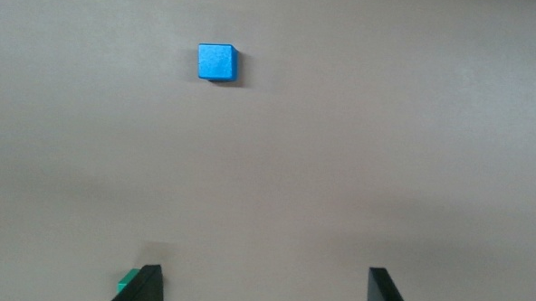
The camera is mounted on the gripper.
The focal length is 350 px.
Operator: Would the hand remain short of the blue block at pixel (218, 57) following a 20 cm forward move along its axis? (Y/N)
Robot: Y
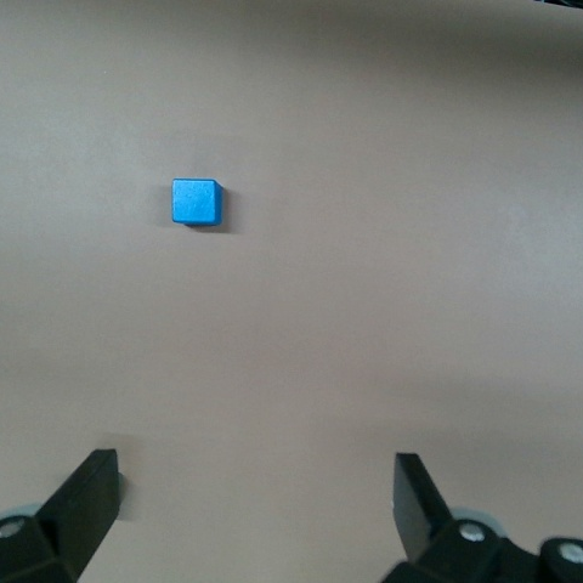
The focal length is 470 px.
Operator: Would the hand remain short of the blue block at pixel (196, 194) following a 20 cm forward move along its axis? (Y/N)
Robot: Y
